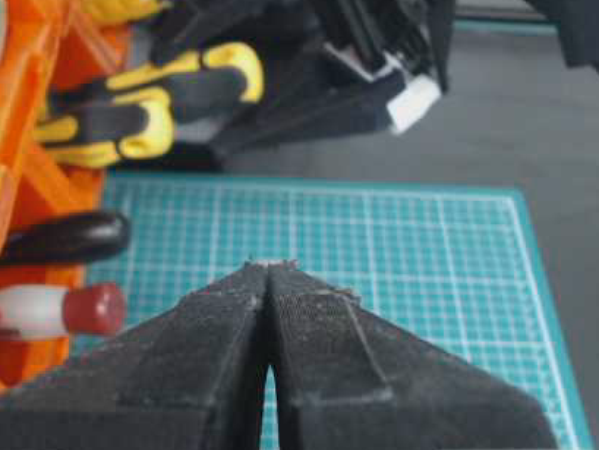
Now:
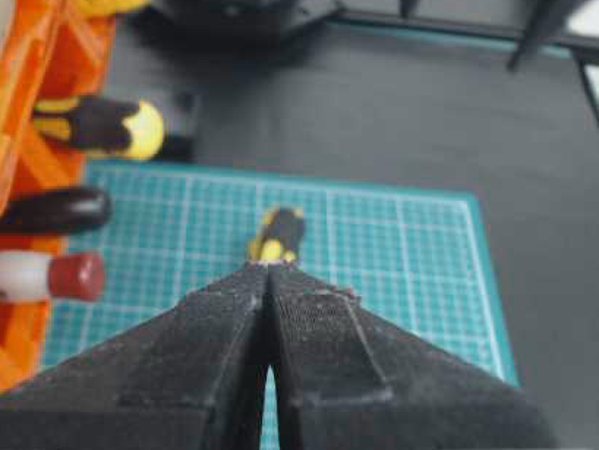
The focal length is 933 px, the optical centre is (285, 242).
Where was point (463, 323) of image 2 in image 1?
[515, 328]
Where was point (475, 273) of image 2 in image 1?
[525, 273]
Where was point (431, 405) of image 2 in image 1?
on the gripper
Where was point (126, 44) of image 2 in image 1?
[144, 52]
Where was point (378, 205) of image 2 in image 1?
[418, 206]
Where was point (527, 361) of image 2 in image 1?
[586, 366]
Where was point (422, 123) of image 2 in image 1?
[460, 117]
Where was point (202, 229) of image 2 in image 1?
[234, 241]
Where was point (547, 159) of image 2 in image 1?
[594, 147]
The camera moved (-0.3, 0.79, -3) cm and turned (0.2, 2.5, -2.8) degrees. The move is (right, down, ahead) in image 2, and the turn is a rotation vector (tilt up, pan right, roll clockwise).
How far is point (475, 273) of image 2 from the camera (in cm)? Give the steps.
Match in image 1: (525, 273)
Lens distortion: small
Without the rotation = (525, 273) rotated by (-0.2, -2.5, 2.8) degrees = (480, 287)
Disparity in y = 287 - 273 = 14 px
Pixels from centre = 287 - 242 = 45 px
Depth = (focal length * move down - pixels from centre * move ahead) / disparity = (933 * 0.79 - 45 * (-3)) / 14 = (737.07 - (-135)) / 14 = 872.07 / 14 = 62.3 cm
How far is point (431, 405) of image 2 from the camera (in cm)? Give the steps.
Match in image 1: it moves with the camera, so can't triangulate
Depth by eye ~ 7.6 cm
